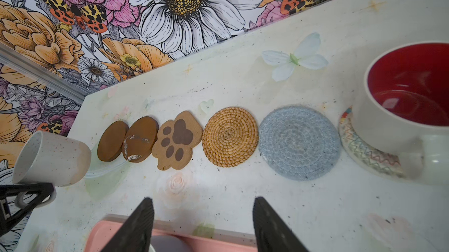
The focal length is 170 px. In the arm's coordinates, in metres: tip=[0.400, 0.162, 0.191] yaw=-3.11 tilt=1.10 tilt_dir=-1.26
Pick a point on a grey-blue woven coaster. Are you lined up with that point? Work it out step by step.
Grey-blue woven coaster: pixel (299, 145)
Where the gripper would land if lowered straight down: (266, 216)
Gap right in the picture: about 0.063 m
Gap up in the picture: about 0.080 m
Picture right, in the arm's axes = (cos(yaw), sin(yaw)) = (cos(-3.11), sin(-3.11)) = (-1.000, -0.032)
Picture up, in the arm's axes = (-sin(yaw), cos(yaw)) = (0.032, -1.000)
Move = gap right * picture right + gap up * picture up = 0.063 * (-1.000, -0.032) + 0.080 * (0.032, -1.000) = (-0.060, -0.082) m
Goal = tip + move = (0.400, 0.162) + (-0.060, -0.082) = (0.340, 0.080) m
Length of the move = sqrt((-0.060)^2 + (-0.082)^2) = 0.102 m
Lined up (within 0.02 m)? 0.102 >= 0.02, so no
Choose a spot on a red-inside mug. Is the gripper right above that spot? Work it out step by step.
Red-inside mug: pixel (401, 106)
Where the gripper would land if lowered straight down: (266, 216)
Gap right in the picture: about 0.177 m
Gap up in the picture: about 0.099 m
Picture right, in the arm's axes = (cos(yaw), sin(yaw)) = (cos(-3.11), sin(-3.11)) = (-1.000, -0.032)
Picture up, in the arm's axes = (-sin(yaw), cos(yaw)) = (0.032, -1.000)
Move = gap right * picture right + gap up * picture up = 0.177 * (-1.000, -0.032) + 0.099 * (0.032, -1.000) = (-0.174, -0.105) m
Goal = tip + move = (0.400, 0.162) + (-0.174, -0.105) = (0.226, 0.057) m
Length of the move = sqrt((-0.174)^2 + (-0.105)^2) = 0.203 m
Lined up (within 0.02 m)? 0.203 >= 0.02, so no
